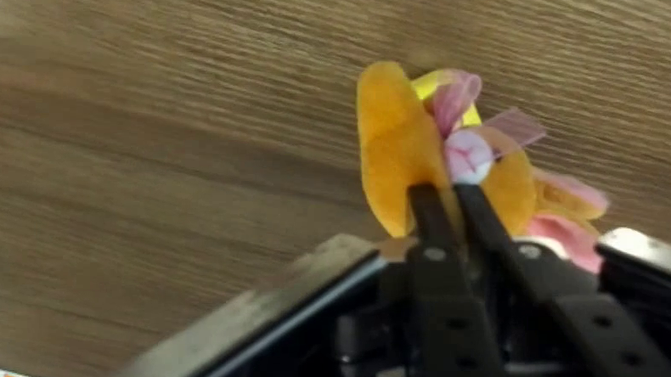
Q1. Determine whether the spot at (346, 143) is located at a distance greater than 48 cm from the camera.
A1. nope

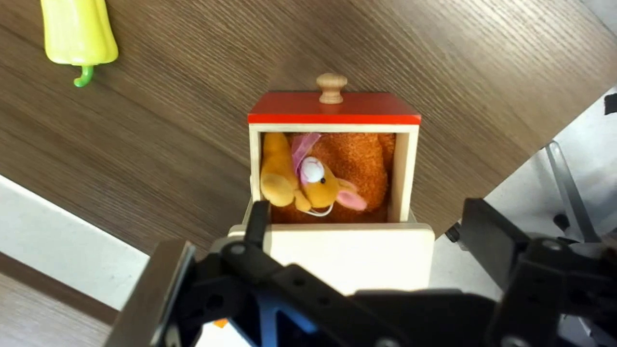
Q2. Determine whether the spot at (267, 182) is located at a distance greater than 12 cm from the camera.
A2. yep

